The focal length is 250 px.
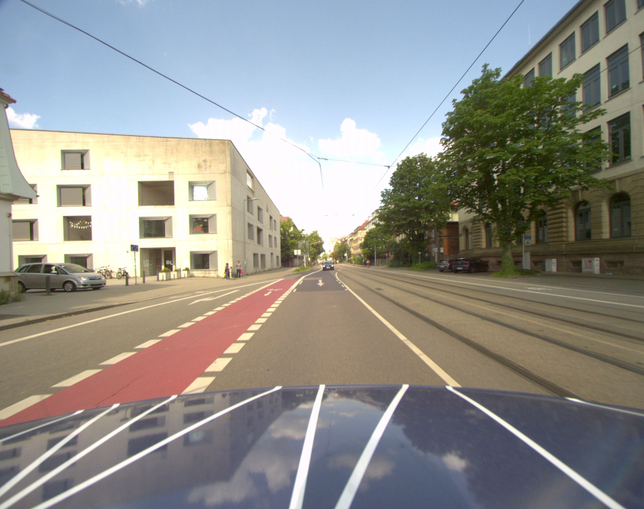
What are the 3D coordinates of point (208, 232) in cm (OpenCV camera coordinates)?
(-1315, -244, 2862)

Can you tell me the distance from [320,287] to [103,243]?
76.9ft

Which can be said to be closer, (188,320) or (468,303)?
(188,320)

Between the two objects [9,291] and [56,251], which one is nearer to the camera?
[9,291]

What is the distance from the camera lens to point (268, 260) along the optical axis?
40.1 metres

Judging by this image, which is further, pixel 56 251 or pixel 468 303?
pixel 56 251

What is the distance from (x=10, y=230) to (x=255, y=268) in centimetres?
2305

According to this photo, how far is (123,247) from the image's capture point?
24.2 metres

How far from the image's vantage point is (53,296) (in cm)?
1231

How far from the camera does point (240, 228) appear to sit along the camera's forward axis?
26.7m

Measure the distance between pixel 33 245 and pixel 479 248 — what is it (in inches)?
1871

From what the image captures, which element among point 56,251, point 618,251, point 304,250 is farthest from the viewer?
point 304,250

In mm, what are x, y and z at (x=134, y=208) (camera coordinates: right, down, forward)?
(-18328, -4473, 24296)

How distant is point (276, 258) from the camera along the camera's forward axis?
157 feet

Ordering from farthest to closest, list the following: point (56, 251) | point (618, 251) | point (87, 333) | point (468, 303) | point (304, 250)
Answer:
point (304, 250)
point (56, 251)
point (618, 251)
point (468, 303)
point (87, 333)

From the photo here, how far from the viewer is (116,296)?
12.6m

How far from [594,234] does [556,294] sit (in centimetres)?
1238

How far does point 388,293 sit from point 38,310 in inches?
536

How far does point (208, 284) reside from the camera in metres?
19.1

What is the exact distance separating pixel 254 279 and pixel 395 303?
17599mm

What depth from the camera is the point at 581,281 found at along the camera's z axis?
1413 cm

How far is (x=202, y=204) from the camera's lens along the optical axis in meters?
24.3

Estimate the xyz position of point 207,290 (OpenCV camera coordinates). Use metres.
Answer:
(-7.31, 2.31, 15.65)
